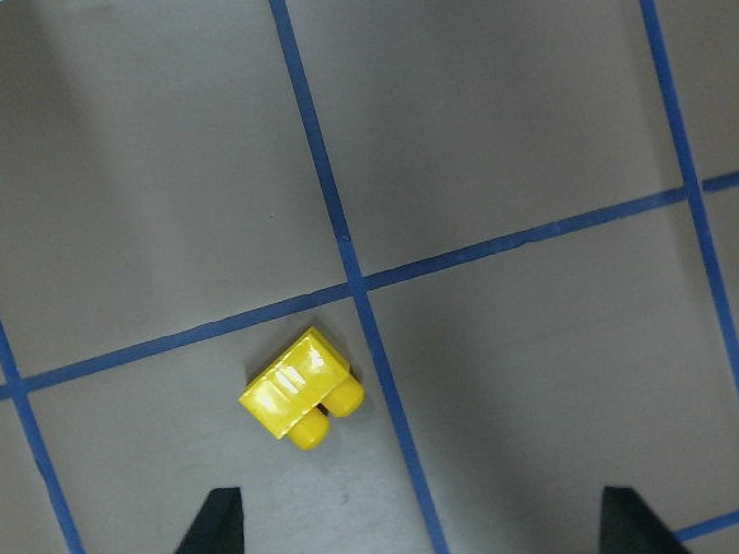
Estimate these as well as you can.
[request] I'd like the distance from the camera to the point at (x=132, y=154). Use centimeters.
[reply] That's 39.0 cm.
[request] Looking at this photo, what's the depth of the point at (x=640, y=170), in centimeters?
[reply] Roughly 40.0 cm from the viewpoint.
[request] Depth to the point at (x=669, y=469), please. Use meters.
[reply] It's 0.412 m away.
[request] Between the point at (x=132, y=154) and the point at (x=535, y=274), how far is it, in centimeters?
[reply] approx 28.1 cm
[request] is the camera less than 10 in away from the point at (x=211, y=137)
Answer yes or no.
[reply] no
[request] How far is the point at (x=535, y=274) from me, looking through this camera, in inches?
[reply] It's 15.8 in away.
